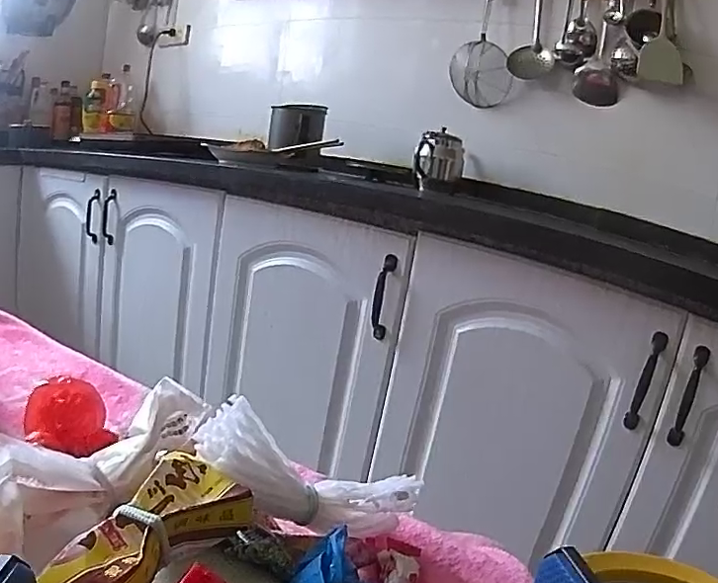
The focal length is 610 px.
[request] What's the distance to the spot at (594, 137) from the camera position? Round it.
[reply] 124 cm
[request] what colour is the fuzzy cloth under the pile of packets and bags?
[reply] The cloth is pink.
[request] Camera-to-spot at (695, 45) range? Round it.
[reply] 108 cm
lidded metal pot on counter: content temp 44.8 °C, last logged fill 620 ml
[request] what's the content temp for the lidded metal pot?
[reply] 44.8 °C
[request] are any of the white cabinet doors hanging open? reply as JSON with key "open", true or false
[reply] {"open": false}
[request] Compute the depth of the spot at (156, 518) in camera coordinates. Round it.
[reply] 23 cm
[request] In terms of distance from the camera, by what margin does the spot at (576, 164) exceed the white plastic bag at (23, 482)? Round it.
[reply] 106 cm
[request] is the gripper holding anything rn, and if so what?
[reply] nothing that I can see
